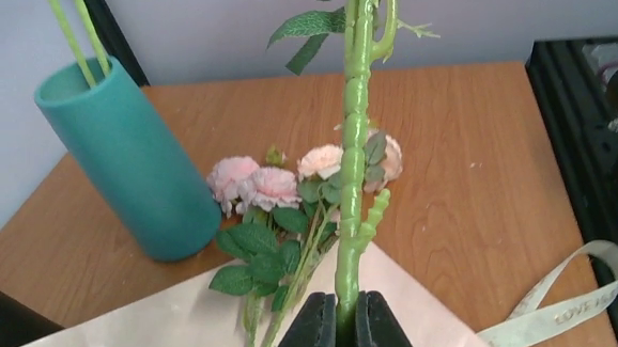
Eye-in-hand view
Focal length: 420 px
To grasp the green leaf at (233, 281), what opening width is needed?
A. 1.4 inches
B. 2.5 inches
A
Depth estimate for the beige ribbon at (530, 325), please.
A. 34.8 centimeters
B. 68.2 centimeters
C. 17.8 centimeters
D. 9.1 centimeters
A
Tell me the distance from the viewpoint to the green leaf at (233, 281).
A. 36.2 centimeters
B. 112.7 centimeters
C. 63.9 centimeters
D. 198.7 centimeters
A
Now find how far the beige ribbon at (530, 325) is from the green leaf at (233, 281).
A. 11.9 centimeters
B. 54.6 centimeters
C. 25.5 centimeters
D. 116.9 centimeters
C
